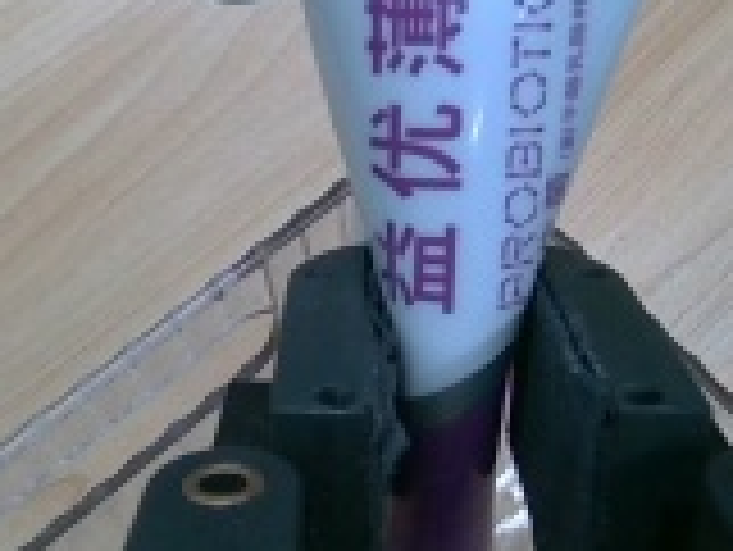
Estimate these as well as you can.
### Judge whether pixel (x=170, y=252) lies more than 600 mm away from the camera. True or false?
false

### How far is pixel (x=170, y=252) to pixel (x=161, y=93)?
51 mm

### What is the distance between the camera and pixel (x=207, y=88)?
269 mm

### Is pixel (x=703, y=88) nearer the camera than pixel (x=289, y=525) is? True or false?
false

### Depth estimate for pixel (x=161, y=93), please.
269 mm

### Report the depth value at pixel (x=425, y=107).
79 mm

